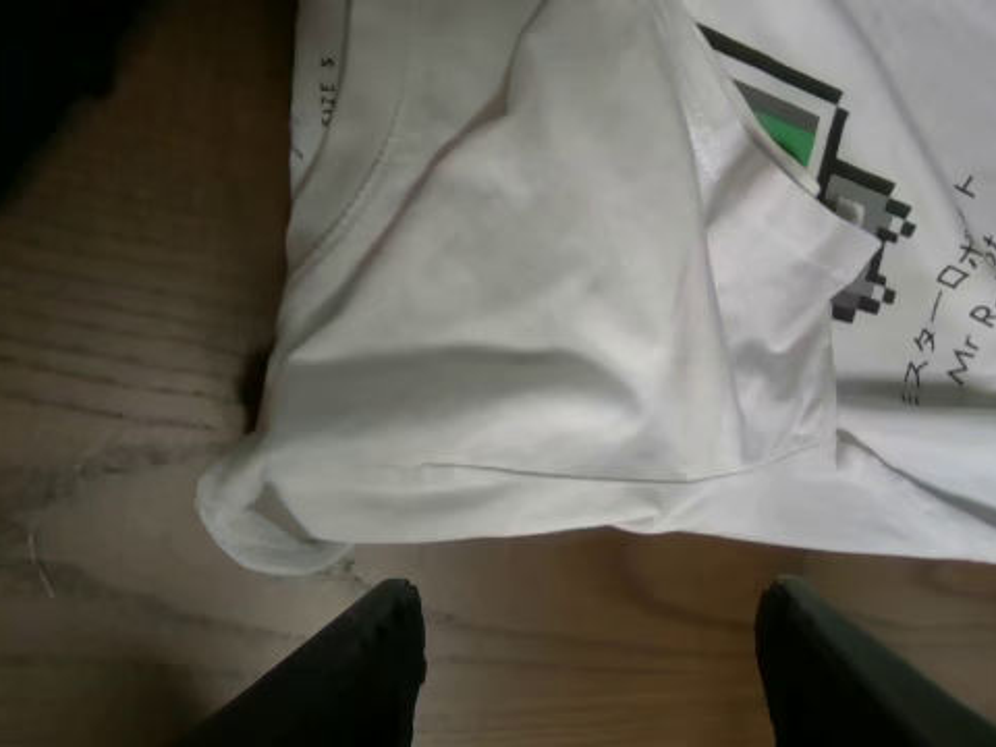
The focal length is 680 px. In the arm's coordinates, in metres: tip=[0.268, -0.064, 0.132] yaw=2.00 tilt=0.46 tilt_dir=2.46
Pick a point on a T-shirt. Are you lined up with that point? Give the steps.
T-shirt: at (768, 270)
Spot straight below the gripper: (413, 376)
Offset right in the picture ≈ 0.132 m
Offset up in the picture ≈ 0.031 m
Picture right, in the arm's axes = (cos(yaw), sin(yaw)) = (cos(2.00), sin(2.00)) = (-0.416, 0.909)
Picture up, in the arm's axes = (-sin(yaw), cos(yaw)) = (-0.909, -0.416)
Move = offset right · picture right + offset up · picture up = 0.132 · (-0.416, 0.909) + 0.031 · (-0.909, -0.416) = (-0.083, 0.107) m
New position = tip + move = (0.268, -0.064) + (-0.083, 0.107) = (0.185, 0.043) m
Distance to move = √((-0.083)² + 0.107²) = 0.135 m
Lined up (within 0.02 m)? 0.135 ≥ 0.02, so no
